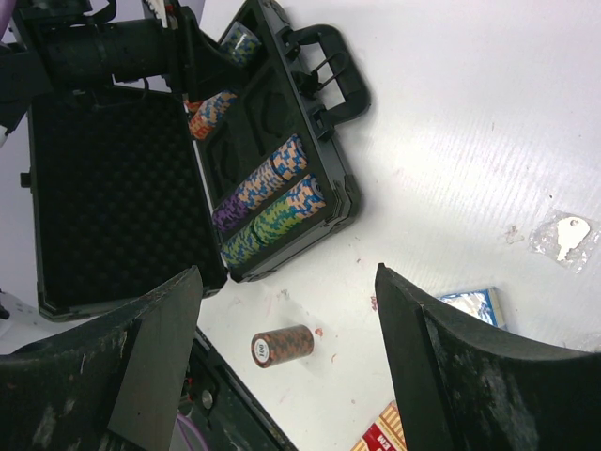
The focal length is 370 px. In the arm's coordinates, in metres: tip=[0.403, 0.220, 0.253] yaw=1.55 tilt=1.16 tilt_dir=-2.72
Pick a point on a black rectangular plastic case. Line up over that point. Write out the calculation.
Black rectangular plastic case: at (122, 210)
Where the gripper would land: (486, 268)
Offset right in the picture ≈ -0.393 m
Offset up in the picture ≈ 0.079 m
Picture right, in the arm's axes = (cos(yaw), sin(yaw)) = (cos(1.55), sin(1.55)) = (0.021, 1.000)
Picture up, in the arm's axes = (-sin(yaw), cos(yaw)) = (-1.000, 0.021)
Move = offset right × picture right + offset up × picture up = -0.393 × (0.021, 1.000) + 0.079 × (-1.000, 0.021) = (-0.087, -0.391) m
Target = tip + move = (0.403, 0.220) + (-0.087, -0.391) = (0.316, -0.171) m
Distance to move = √((-0.087)² + (-0.391)²) = 0.401 m
Lined up before moving (within 0.02 m)? 0.401 ≥ 0.02, so no
